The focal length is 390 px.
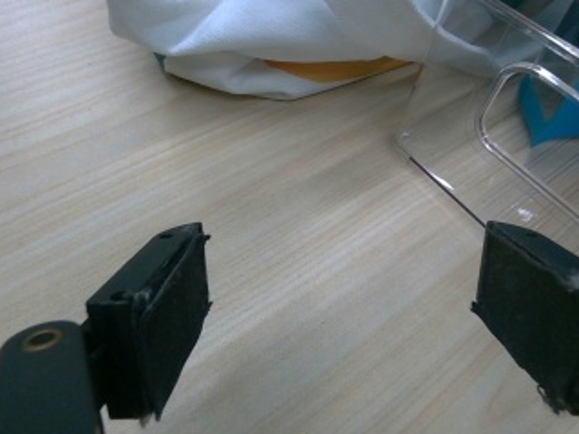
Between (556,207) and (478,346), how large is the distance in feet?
0.267

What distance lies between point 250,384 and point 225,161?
0.310ft

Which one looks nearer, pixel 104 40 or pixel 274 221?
pixel 274 221

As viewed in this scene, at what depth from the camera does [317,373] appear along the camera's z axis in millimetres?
128

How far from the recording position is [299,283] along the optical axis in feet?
0.477

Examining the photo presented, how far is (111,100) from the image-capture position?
0.636 feet

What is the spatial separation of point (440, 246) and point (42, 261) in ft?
0.496

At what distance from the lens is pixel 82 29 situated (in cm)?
22.4

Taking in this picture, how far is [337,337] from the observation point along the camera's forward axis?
5.32 inches

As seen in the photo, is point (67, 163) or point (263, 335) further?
point (67, 163)

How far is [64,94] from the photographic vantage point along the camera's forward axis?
7.63 inches

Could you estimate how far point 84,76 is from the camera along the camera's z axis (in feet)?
0.662

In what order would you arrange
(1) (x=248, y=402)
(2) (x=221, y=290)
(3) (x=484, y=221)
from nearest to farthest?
(1) (x=248, y=402) → (2) (x=221, y=290) → (3) (x=484, y=221)

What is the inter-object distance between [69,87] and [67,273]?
0.339 feet

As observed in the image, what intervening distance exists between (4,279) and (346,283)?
4.76 inches

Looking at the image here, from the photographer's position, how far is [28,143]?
176mm

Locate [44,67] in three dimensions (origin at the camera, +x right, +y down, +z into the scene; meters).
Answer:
(-0.124, -0.076, 0.204)

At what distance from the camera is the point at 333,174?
0.176 m

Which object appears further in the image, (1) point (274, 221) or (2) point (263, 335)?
(1) point (274, 221)

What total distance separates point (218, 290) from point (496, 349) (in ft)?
0.334

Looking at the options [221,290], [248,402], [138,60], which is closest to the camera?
[248,402]

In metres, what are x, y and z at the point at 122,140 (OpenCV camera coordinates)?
(-0.075, -0.035, 0.180)

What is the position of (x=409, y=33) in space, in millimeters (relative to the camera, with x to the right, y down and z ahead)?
(49, -75, 157)
